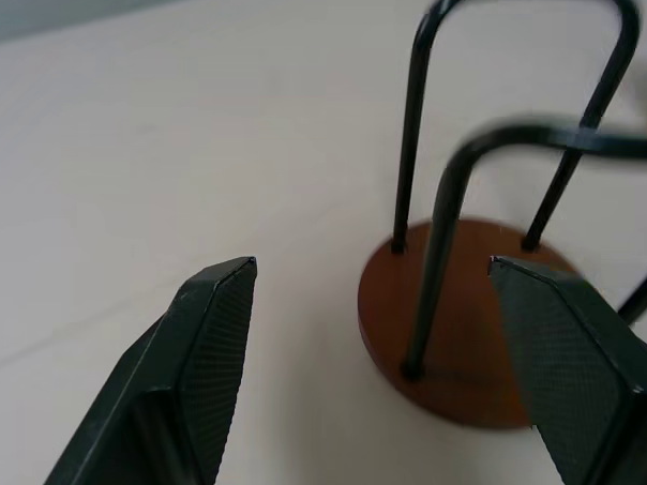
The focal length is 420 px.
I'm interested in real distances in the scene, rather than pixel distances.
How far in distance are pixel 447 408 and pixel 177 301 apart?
0.115 meters

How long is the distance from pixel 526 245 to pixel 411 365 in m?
0.082

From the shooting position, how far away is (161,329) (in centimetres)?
6.8

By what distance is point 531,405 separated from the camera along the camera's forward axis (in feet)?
0.269

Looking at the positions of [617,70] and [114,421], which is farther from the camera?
[617,70]

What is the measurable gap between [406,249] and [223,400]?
143 millimetres

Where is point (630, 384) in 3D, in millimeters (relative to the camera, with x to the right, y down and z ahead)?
(43, 20, 58)

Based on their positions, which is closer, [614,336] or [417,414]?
[614,336]

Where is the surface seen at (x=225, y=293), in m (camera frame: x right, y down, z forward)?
(-0.018, 0.010, 0.079)

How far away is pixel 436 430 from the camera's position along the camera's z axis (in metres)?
0.151

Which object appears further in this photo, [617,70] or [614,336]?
[617,70]

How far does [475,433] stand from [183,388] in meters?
0.121

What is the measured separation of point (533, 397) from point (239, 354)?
0.194ft

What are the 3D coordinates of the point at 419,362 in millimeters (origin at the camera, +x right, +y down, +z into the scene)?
(34, 43, 152)

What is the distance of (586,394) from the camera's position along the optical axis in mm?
66

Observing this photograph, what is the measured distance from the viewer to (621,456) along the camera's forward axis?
0.201ft

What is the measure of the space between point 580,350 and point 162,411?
65mm

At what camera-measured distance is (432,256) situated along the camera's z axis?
0.384 feet

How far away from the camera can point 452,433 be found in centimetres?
15.0

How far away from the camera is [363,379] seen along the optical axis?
168 millimetres

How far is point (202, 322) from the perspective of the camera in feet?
0.227
